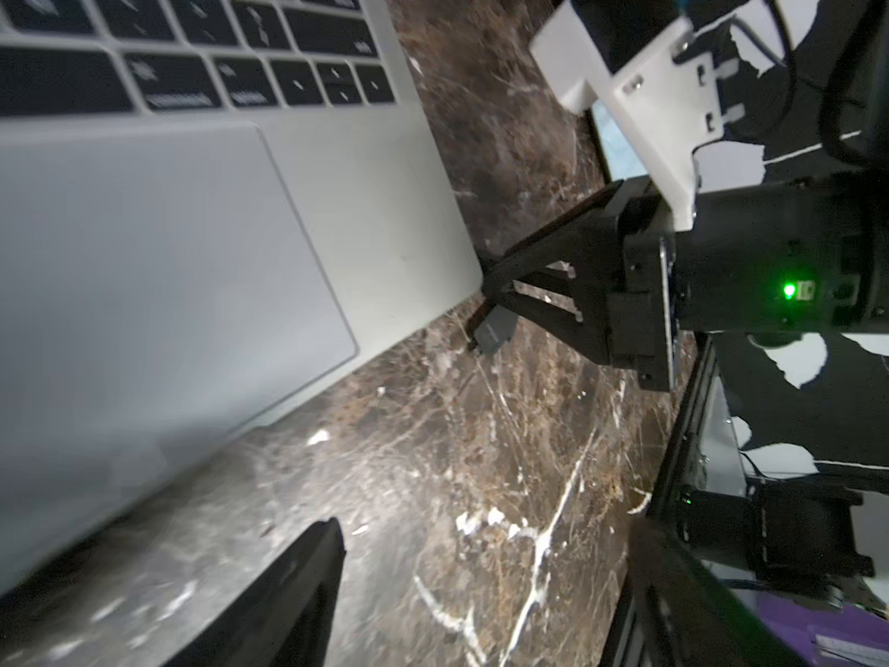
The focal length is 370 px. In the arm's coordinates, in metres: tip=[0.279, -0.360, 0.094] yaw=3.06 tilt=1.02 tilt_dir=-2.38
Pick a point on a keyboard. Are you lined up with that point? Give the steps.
Keyboard: at (51, 56)
Where the gripper would land if it went straight down: (342, 493)
Offset right in the picture ≈ -0.095 m
Offset up in the picture ≈ 0.114 m
Picture right, in the arm's axes = (cos(yaw), sin(yaw)) = (cos(3.06), sin(3.06)) = (-0.997, 0.082)
Picture up, in the arm's axes = (-sin(yaw), cos(yaw)) = (-0.082, -0.997)
Move = offset right · picture right + offset up · picture up = -0.095 · (-0.997, 0.082) + 0.114 · (-0.082, -0.997) = (0.085, -0.121) m
Goal = tip + move = (0.279, -0.360) + (0.085, -0.121) = (0.364, -0.481) m
Distance to move = √(0.085² + (-0.121)²) = 0.148 m
Lined up (within 0.02 m)? 0.148 ≥ 0.02, so no
